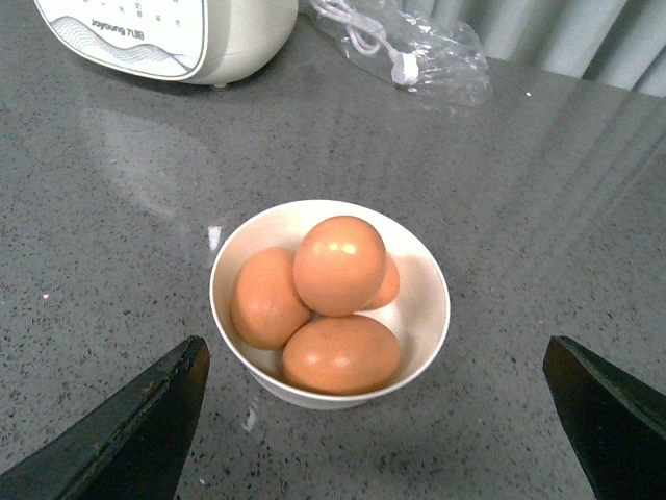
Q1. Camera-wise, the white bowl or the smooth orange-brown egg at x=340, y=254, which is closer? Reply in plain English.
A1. The smooth orange-brown egg is the nearer one.

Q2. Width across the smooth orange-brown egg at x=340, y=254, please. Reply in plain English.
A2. Just about 4.1 cm.

